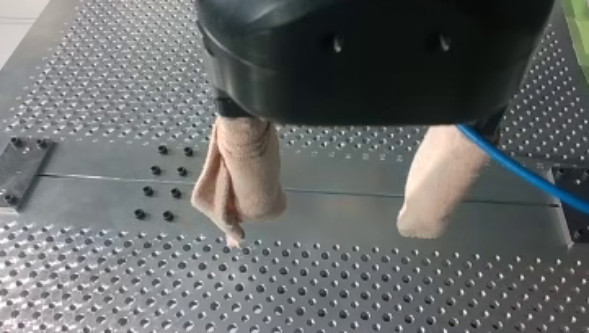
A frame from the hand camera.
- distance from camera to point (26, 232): 523 mm
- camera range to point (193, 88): 658 mm
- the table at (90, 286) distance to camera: 481 mm
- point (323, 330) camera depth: 446 mm
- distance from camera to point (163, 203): 541 mm
